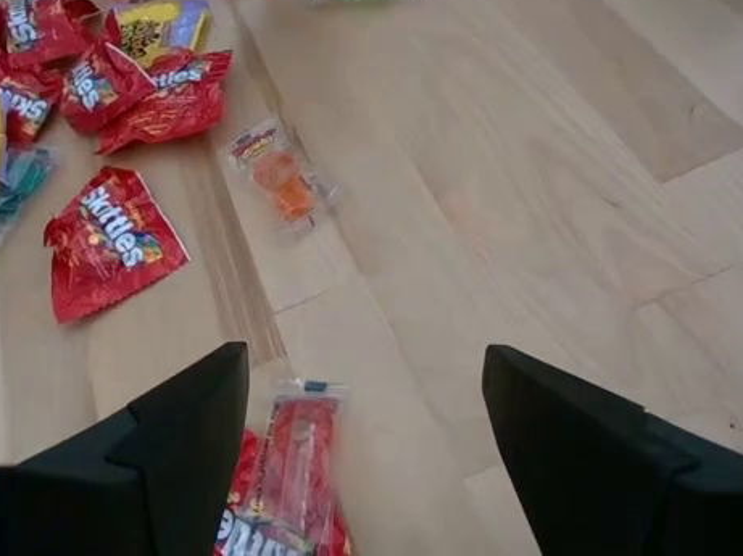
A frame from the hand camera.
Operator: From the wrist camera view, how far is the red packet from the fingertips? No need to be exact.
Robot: around 20 cm
